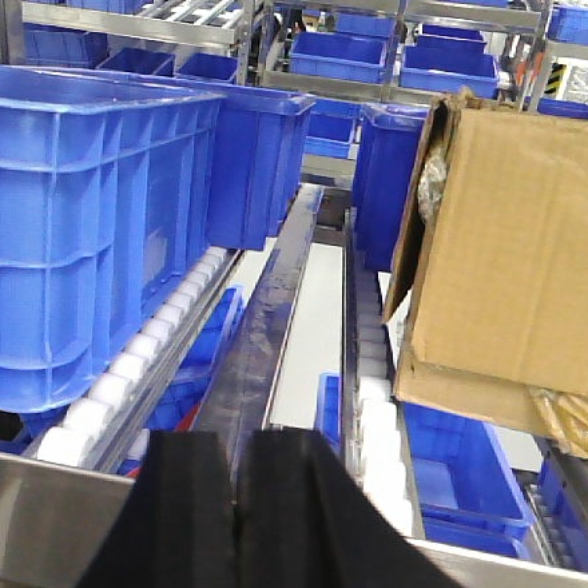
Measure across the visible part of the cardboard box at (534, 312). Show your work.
Actual size ≈ 19.5 cm
Edge pixels: (514, 430), (567, 119)
Size in pixels = √((567 - 514)² + (430 - 119)²) = 315 px
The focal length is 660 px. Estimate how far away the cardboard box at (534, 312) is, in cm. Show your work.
Distance from the camera = focal length × actual size / size in pixels = 660 × 19.5 / 315 = 40.9 cm
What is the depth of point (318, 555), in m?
0.084
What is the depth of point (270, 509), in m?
0.092
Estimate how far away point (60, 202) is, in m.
0.343
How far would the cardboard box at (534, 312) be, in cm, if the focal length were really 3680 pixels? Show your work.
Distance from the camera = focal length × actual size / size in pixels = 3680 × 19.5 / 315 = 227.8 cm
